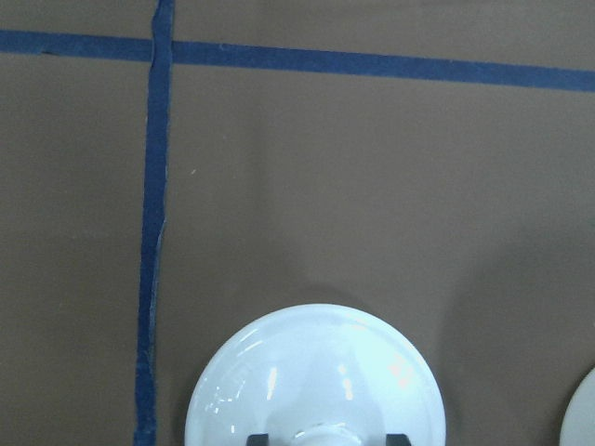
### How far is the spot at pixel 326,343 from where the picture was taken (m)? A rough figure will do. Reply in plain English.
The distance between the lens and the spot at pixel 326,343 is 0.18 meters.

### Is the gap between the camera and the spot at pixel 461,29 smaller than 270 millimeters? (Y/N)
Y

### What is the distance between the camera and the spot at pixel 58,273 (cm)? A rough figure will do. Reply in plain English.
Looking through the camera, the spot at pixel 58,273 is about 19 centimeters away.

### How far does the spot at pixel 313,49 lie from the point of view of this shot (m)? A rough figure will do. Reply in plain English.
The z-distance from the camera to the spot at pixel 313,49 is 0.19 meters.

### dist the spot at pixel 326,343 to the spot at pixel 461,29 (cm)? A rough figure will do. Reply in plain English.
The 3D distance between the spot at pixel 326,343 and the spot at pixel 461,29 comes to 15 centimeters.

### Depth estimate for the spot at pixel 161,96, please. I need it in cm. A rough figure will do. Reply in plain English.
In camera coordinates, the spot at pixel 161,96 has a depth of 19 centimeters.

